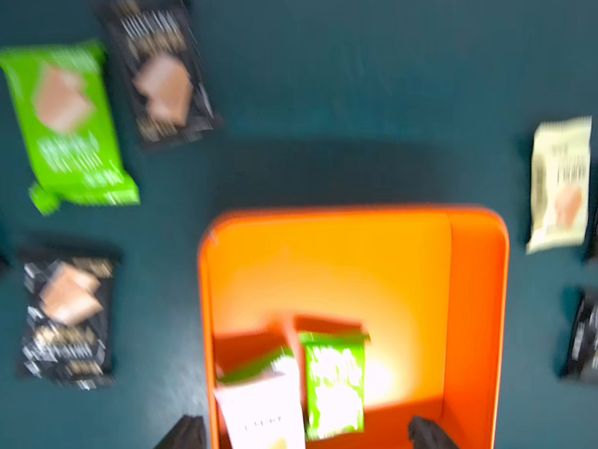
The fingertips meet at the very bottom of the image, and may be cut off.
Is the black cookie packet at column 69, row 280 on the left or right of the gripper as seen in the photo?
left

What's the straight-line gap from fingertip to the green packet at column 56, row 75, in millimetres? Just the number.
211

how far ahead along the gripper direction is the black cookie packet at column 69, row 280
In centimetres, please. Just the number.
10.0

